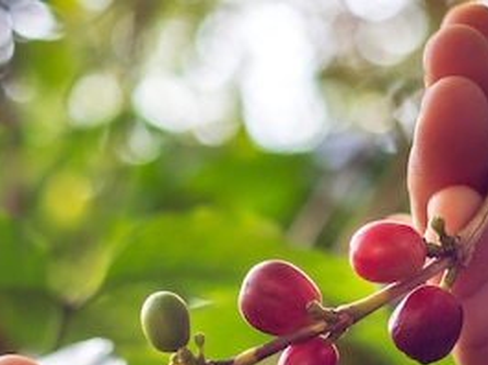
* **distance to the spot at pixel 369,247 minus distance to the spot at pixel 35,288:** -143 millimetres
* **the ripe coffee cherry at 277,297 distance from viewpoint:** 325 millimetres
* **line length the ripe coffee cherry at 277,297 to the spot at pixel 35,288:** 165 millimetres
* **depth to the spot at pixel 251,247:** 470 millimetres
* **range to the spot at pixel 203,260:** 472 millimetres
